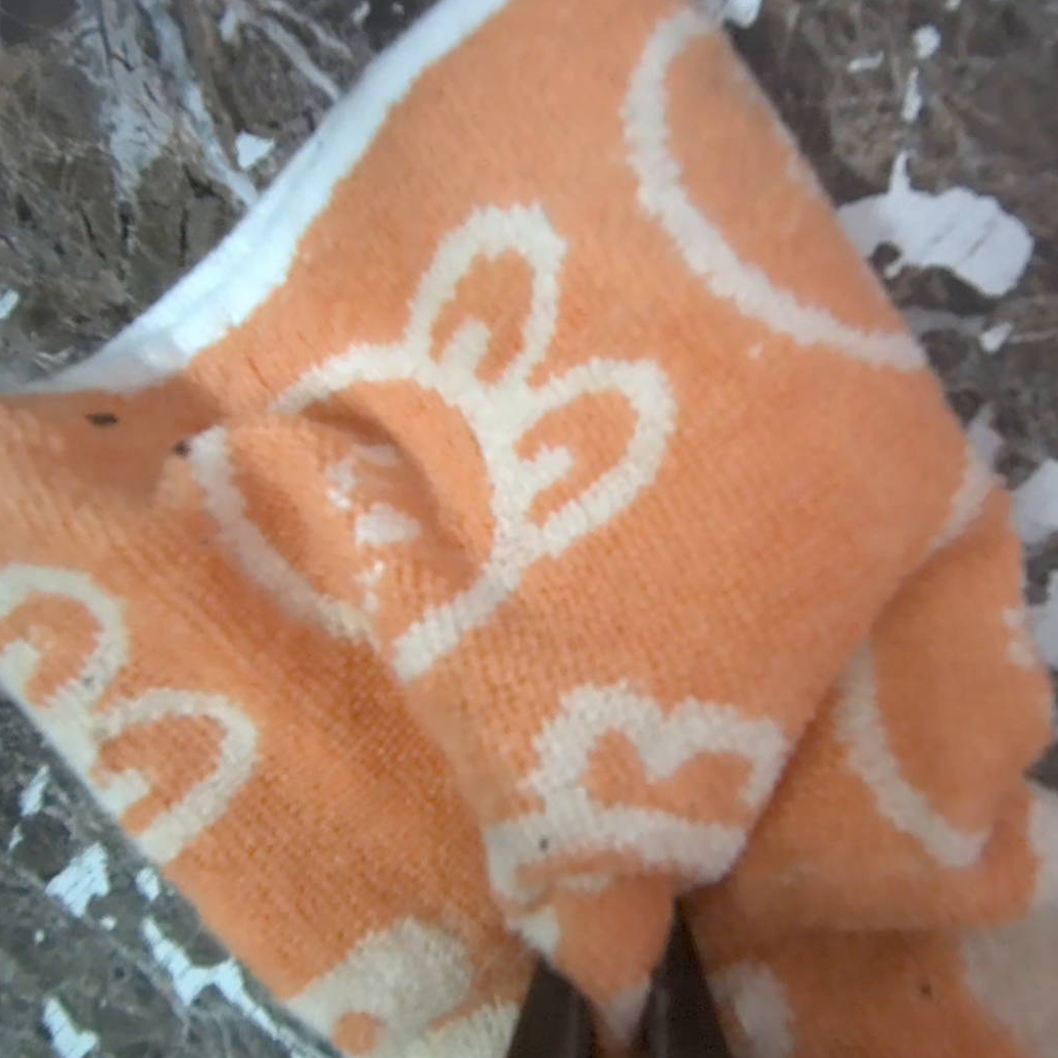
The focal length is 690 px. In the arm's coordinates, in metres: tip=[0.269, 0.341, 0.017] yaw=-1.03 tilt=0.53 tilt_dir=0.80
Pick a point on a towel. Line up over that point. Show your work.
Towel: at (484, 573)
Where the gripper would land: (613, 906)
Gap right in the picture ≈ -0.012 m
Gap up in the picture ≈ 0.047 m
Picture right, in the arm's axes = (cos(yaw), sin(yaw)) = (cos(-1.03), sin(-1.03)) = (0.515, -0.857)
Picture up, in the arm's axes = (-sin(yaw), cos(yaw)) = (0.857, 0.515)
Move = gap right * picture right + gap up * picture up = -0.012 * (0.515, -0.857) + 0.047 * (0.857, 0.515) = (0.034, 0.034) m
Goal = tip + move = (0.269, 0.341) + (0.034, 0.034) = (0.303, 0.375) m
Length of the move = sqrt(0.034^2 + 0.034^2) = 0.048 m
Lined up already (within 0.02 m)? 0.048 >= 0.02, so no
